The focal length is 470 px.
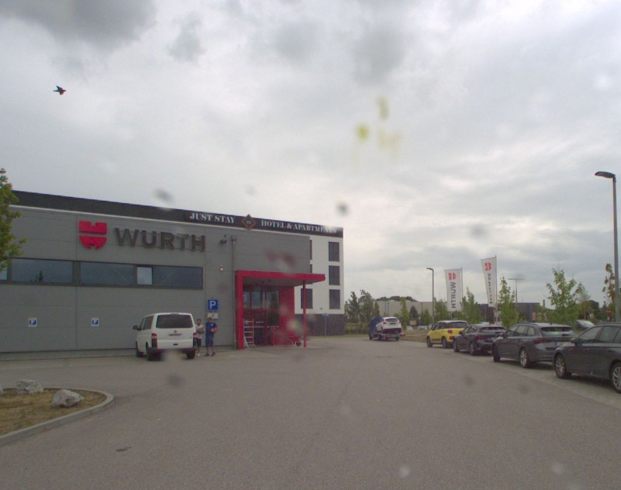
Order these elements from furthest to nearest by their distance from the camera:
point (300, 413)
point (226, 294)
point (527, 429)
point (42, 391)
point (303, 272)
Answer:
point (303, 272) → point (226, 294) → point (42, 391) → point (300, 413) → point (527, 429)

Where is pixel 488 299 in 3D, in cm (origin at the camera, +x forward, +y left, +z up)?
(3666, -1454, -426)

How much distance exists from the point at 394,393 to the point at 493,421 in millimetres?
3305

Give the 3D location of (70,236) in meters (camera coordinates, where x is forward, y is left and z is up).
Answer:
(24.33, 11.13, 0.23)

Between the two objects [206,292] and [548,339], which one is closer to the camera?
[548,339]

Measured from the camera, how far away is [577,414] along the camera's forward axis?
6.72 m

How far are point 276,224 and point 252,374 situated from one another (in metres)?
47.6

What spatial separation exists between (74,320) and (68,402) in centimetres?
1646

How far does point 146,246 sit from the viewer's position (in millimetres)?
25558

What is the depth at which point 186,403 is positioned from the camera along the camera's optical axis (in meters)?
9.04

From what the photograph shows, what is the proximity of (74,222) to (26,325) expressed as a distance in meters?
5.15

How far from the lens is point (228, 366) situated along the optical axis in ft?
55.3

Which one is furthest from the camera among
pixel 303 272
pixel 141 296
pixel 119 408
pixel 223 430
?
pixel 303 272

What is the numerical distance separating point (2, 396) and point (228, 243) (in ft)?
56.8

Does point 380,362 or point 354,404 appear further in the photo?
point 380,362

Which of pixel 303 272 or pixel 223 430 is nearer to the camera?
pixel 223 430

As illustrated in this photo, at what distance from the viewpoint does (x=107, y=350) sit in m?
24.1

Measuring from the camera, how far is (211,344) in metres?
22.2

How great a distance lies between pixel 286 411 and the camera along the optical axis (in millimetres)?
7979

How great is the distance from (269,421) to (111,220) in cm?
2054

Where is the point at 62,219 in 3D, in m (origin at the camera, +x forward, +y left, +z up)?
(24.31, 11.41, 0.97)

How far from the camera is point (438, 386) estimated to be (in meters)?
10.4

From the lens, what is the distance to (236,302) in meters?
27.0
